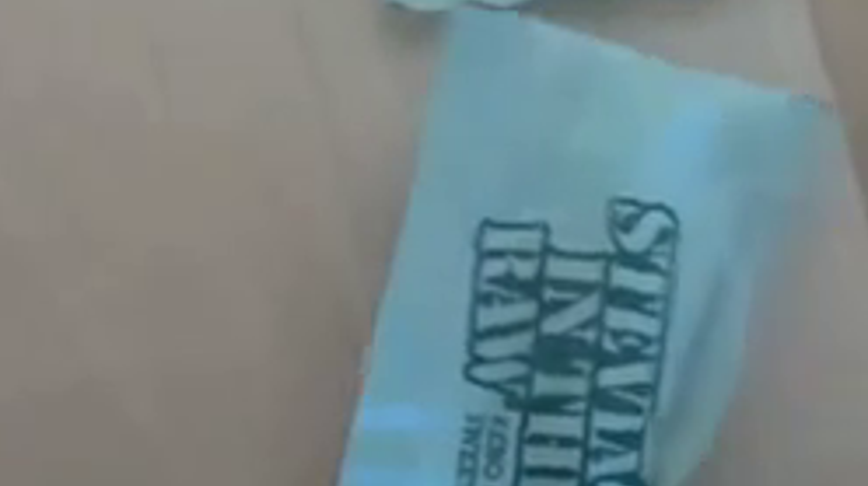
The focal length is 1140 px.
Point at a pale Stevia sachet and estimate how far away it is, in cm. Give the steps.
Pixel: (572, 365)
Opposite edges: (374, 328), (719, 420)
Size in the image = sqrt((719 - 374)**2 + (420 - 328)**2) = 357 px
Real size ~ 3.1 cm
Distance from the camera = focal length * real size / size in the image = 1140 * 3.1 / 357 = 9.9 cm
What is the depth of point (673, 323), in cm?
9.8
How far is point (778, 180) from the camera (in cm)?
9.7
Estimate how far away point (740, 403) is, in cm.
9.9
